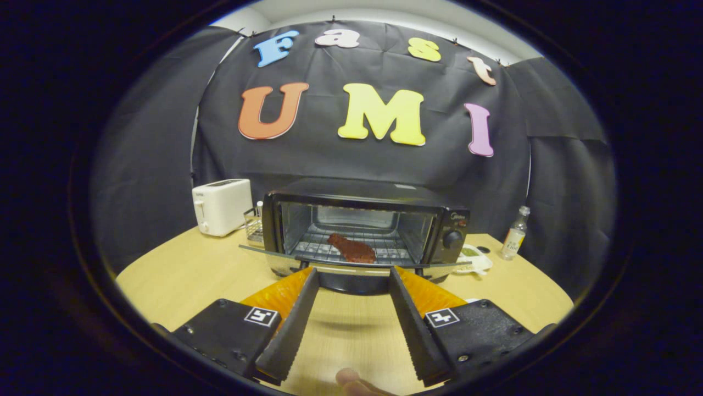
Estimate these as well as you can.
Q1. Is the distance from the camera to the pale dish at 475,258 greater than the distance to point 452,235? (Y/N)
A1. Y

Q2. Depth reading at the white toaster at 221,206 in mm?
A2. 405 millimetres

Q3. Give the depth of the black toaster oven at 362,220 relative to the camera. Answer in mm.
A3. 490 millimetres

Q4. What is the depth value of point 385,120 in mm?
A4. 636 millimetres

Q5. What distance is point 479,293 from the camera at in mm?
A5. 260 millimetres

